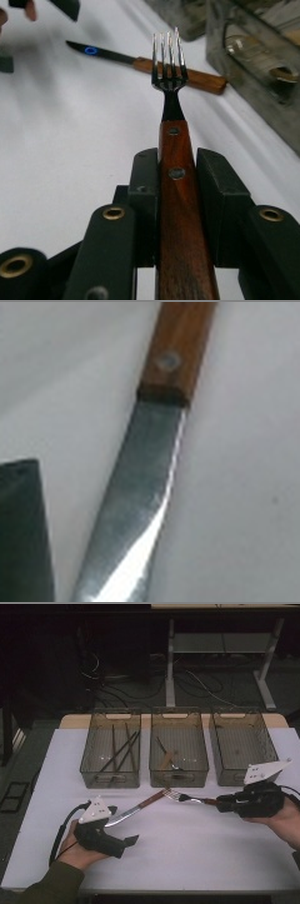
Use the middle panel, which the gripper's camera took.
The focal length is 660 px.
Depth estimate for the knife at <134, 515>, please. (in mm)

151

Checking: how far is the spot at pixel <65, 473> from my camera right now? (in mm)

165

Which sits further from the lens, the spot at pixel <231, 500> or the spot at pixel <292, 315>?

spot at pixel <292, 315>

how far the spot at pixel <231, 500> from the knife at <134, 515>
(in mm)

23

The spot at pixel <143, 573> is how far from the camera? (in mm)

144

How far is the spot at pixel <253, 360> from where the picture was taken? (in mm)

182

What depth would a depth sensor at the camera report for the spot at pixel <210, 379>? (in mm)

179

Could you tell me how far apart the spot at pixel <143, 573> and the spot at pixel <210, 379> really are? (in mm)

60

